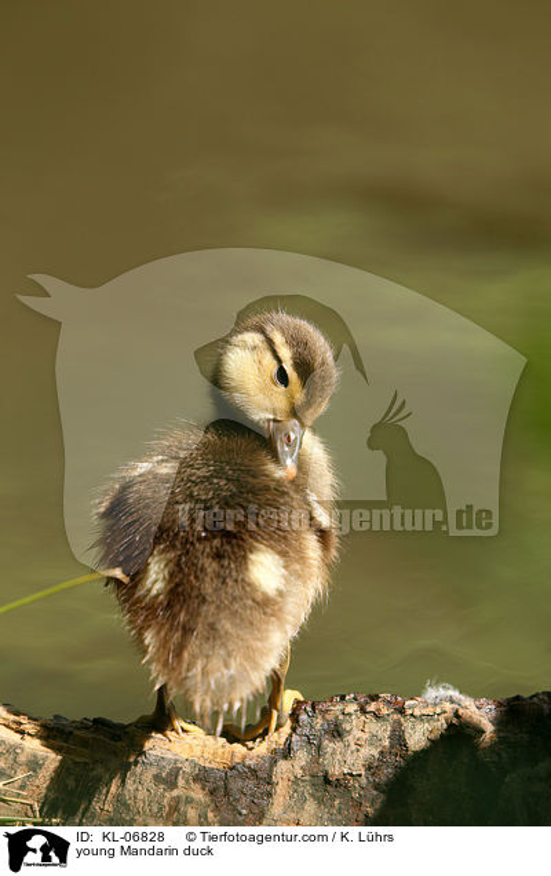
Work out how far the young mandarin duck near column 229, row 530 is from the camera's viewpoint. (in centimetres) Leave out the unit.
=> 40
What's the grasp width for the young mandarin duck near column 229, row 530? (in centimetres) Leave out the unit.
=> 7
